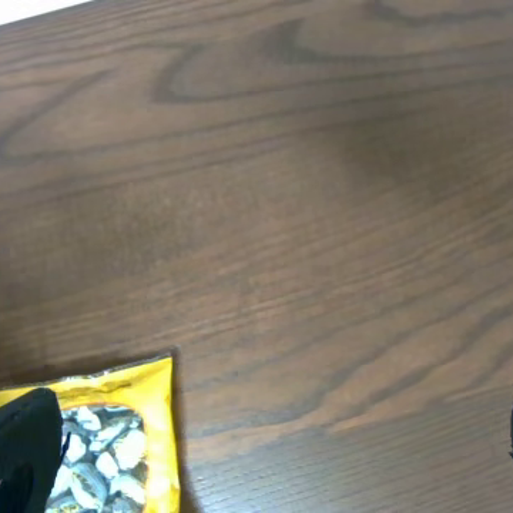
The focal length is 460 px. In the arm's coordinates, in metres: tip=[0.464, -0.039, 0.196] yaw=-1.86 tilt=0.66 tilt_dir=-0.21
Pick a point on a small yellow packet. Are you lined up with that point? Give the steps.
Small yellow packet: pixel (117, 478)
Where the gripper would land if lowered vertically: (298, 383)
Offset right in the picture: about -0.102 m
Offset up in the picture: about -0.053 m
Picture right, in the arm's axes = (cos(yaw), sin(yaw)) = (cos(-1.86), sin(-1.86)) = (-0.285, -0.958)
Picture up, in the arm's axes = (-sin(yaw), cos(yaw)) = (0.958, -0.285)
Move = offset right * picture right + offset up * picture up = -0.102 * (-0.285, -0.958) + (-0.053) * (0.958, -0.285) = (-0.022, 0.113) m
New position = tip + move = (0.464, -0.039) + (-0.022, 0.113) = (0.442, 0.074) m
Distance to move = sqrt((-0.022)^2 + 0.113^2) = 0.115 m
Lined up (within 0.02 m)? 0.115 >= 0.02, so no
